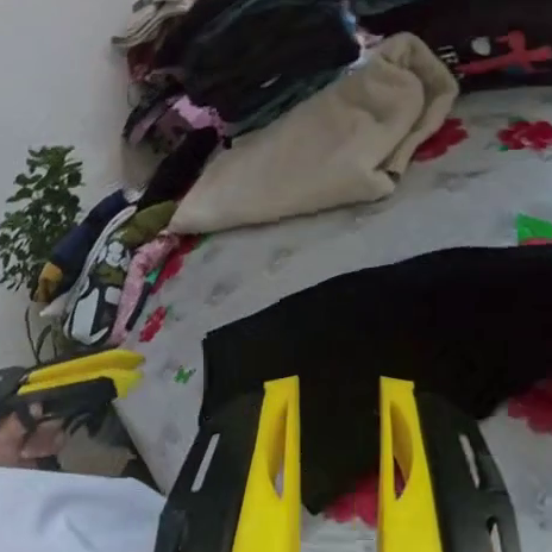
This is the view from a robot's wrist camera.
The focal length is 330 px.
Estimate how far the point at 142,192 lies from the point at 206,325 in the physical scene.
Somewhere around 96.1 centimeters.
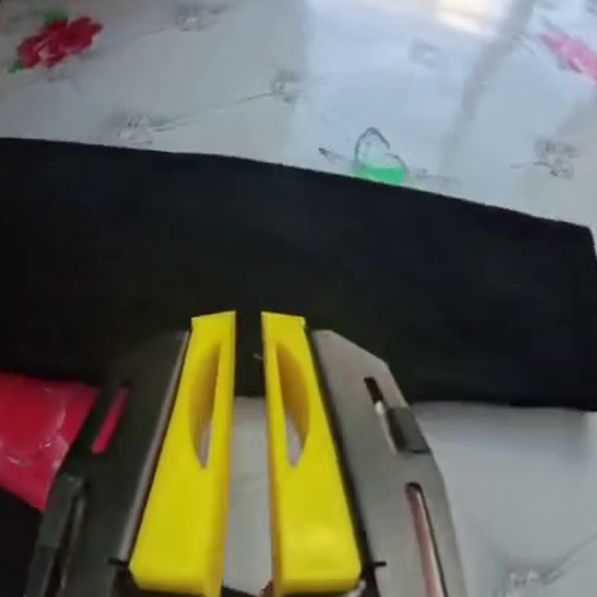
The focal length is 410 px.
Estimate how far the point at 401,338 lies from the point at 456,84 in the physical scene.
Somewhere around 20.2 centimeters.
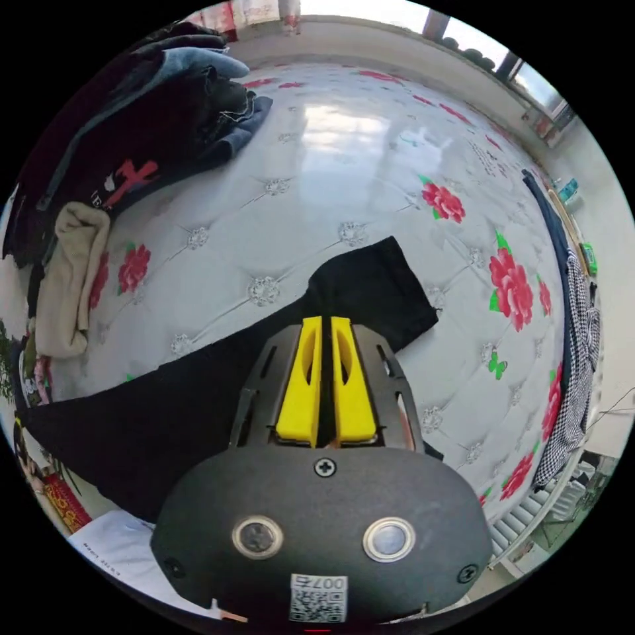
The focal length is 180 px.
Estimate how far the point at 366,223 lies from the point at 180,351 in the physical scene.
Somewhere around 25.5 centimeters.
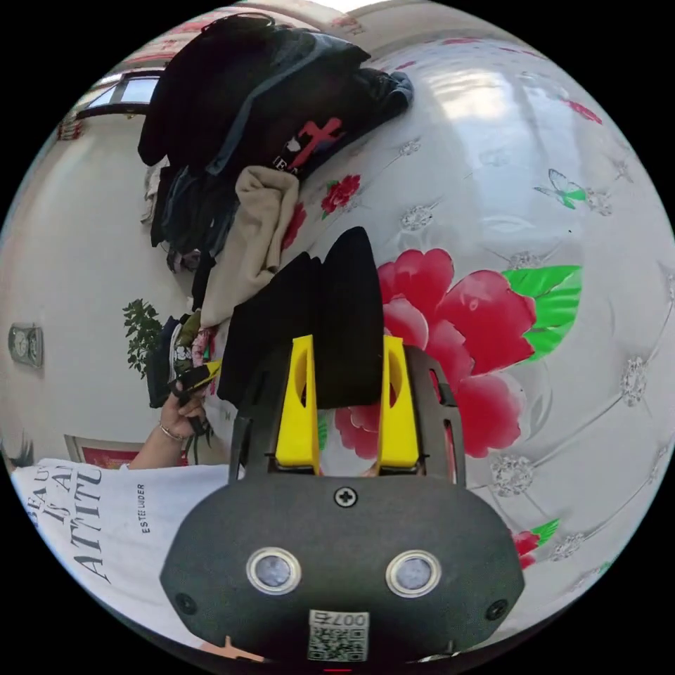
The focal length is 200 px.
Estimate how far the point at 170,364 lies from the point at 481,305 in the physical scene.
Somewhere around 84.5 centimeters.
